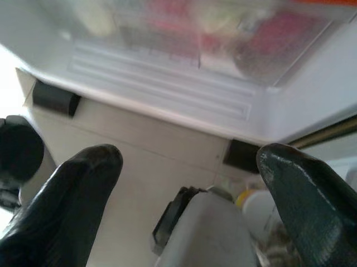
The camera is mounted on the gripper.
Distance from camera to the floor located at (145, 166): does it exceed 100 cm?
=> No.
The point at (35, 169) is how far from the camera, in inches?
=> 11.6 in.
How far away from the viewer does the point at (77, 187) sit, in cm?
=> 6.6 cm.
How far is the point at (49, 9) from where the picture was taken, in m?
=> 0.470 m.
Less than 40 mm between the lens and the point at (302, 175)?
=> No.
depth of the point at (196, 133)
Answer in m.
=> 0.561 m.
